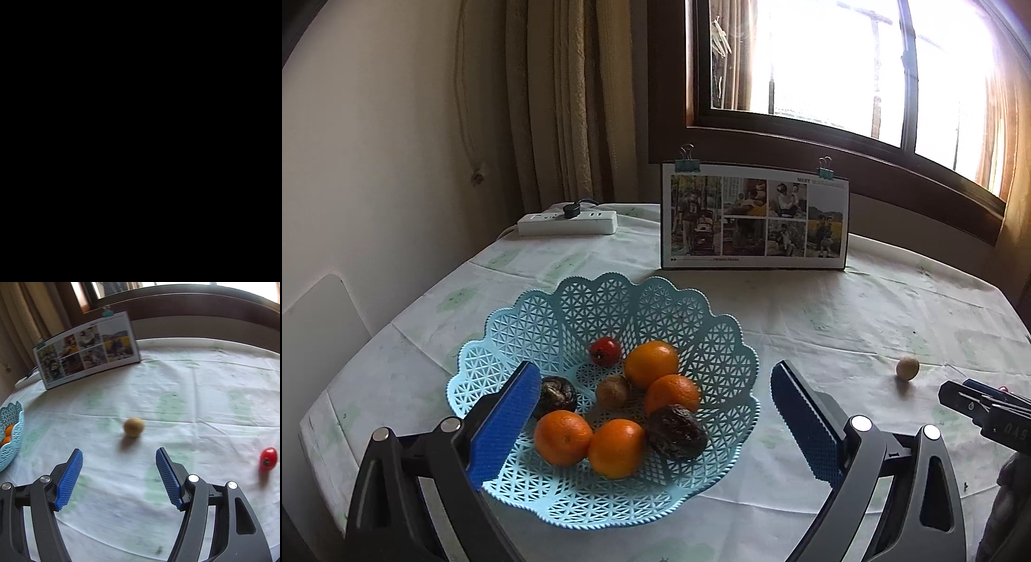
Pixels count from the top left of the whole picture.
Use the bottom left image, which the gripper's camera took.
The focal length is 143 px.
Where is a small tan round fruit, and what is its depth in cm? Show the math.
Location: (133, 426)
Edges: (123, 431), (144, 424)
Apparent size = sqrt((144 - 123)^2 + (431 - 424)^2) = 22 px
Physical size: about 2.8 cm
Depth = focal length * physical size / apparent size = 143 * 2.8 / 22 = 18.2 cm
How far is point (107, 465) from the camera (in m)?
0.170
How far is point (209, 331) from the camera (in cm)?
47.7
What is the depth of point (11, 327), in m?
0.579
